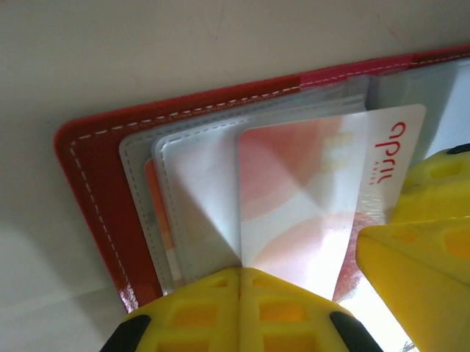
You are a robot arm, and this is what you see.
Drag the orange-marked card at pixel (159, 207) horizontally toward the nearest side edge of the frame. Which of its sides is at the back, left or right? right
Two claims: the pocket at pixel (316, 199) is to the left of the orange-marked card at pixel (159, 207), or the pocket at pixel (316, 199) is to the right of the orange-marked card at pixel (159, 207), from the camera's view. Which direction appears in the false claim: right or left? left
